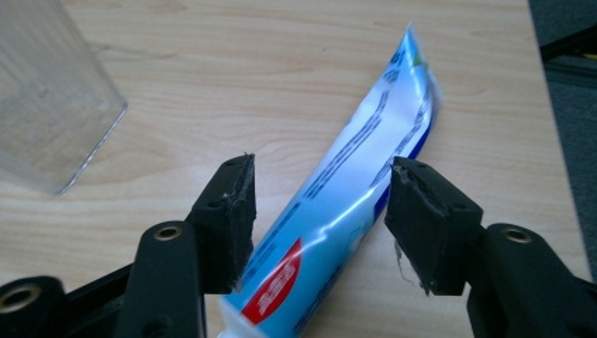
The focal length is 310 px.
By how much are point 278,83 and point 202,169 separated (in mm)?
84

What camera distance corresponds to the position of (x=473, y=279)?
0.235ft

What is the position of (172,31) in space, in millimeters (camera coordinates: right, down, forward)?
(-109, -119, 264)

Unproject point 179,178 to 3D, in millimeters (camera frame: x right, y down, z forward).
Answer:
(-73, 6, 189)

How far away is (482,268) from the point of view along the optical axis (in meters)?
0.069

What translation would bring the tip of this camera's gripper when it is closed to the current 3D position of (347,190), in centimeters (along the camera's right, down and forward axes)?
(1.4, 0.4, 2.9)

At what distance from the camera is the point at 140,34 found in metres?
0.266

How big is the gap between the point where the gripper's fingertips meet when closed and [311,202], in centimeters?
3.0

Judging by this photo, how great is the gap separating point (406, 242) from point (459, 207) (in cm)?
2.3

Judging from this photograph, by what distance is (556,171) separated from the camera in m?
0.175

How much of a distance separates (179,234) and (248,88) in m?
0.172

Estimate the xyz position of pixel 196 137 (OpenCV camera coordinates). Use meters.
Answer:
(-0.068, -0.021, 0.204)

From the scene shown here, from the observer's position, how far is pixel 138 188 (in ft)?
0.615

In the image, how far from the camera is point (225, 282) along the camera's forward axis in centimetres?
7.9

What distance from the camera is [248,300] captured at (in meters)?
0.117

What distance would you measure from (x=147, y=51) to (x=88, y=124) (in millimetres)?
93

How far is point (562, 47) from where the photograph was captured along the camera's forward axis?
997 mm

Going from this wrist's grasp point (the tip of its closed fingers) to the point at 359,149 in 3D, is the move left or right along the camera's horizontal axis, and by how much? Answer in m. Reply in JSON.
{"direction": "right", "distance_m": 0.023}

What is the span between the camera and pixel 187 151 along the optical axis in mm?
199

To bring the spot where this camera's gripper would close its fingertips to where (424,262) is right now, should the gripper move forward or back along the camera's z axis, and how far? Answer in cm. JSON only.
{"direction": "back", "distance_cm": 3.2}

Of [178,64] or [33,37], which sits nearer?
[33,37]

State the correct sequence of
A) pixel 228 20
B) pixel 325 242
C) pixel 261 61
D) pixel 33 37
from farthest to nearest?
pixel 228 20, pixel 261 61, pixel 33 37, pixel 325 242

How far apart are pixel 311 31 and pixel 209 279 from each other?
0.743 ft

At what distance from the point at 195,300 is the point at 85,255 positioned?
15.7 centimetres

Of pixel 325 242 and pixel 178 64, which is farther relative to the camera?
pixel 178 64

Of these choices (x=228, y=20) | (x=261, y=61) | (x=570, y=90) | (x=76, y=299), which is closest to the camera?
(x=76, y=299)

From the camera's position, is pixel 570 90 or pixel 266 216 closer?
pixel 266 216
